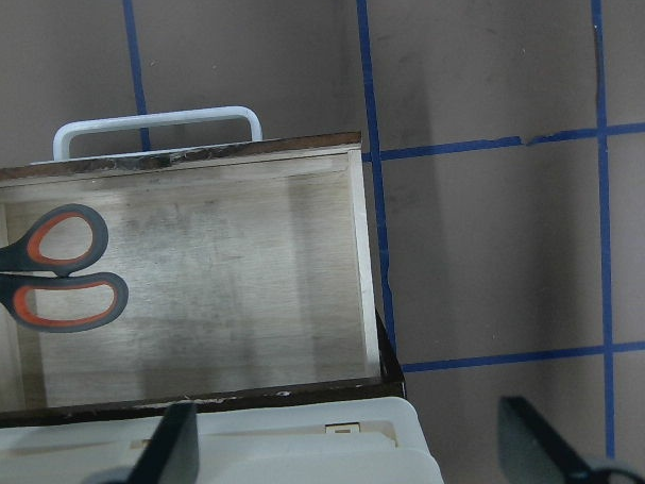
1. what in-plane offset gets the end effector aligned with the white handle in the wrist cam view
Answer in cm. Number only. Positive means right and down.
[-20.4, -11.5]
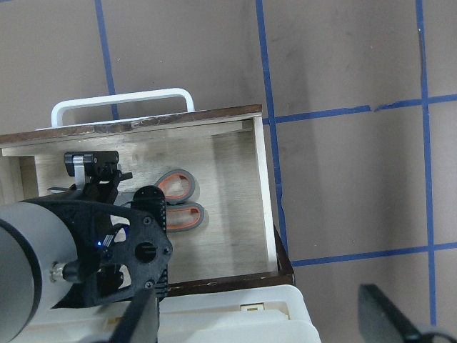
2. what in-plane offset gets the end effector aligned with the white handle in the wrist cam view
Answer in cm. Number only. Use signs: + is right and down.
[-21.1, -11.3]
